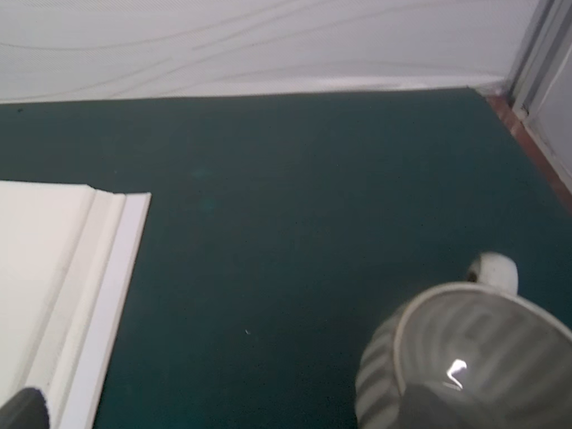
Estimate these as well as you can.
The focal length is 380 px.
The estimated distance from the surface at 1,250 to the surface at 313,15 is 39.5 cm.
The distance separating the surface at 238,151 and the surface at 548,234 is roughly 27.7 cm.
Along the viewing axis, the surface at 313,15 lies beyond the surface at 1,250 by 16.2 cm.
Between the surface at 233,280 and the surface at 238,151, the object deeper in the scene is the surface at 238,151.
